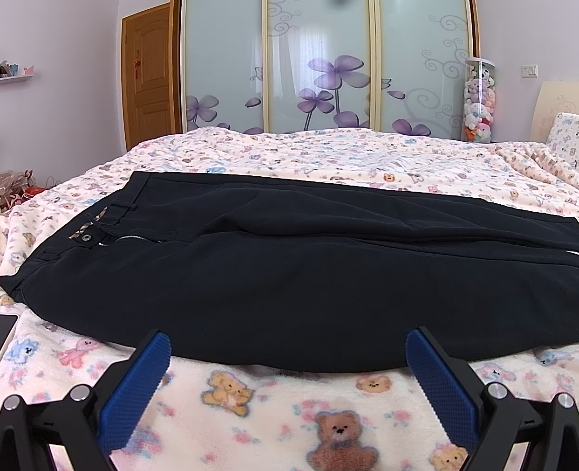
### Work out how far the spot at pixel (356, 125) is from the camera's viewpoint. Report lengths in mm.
around 2100 mm

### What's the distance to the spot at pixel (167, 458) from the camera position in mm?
around 98 mm

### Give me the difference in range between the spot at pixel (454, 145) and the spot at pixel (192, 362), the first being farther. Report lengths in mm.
around 859 mm

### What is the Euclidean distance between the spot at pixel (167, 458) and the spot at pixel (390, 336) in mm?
around 163 mm

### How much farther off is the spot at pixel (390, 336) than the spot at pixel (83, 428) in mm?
around 143 mm

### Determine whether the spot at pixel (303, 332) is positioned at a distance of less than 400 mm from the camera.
yes

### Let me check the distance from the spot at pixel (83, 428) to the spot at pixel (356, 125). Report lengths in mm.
around 2323 mm

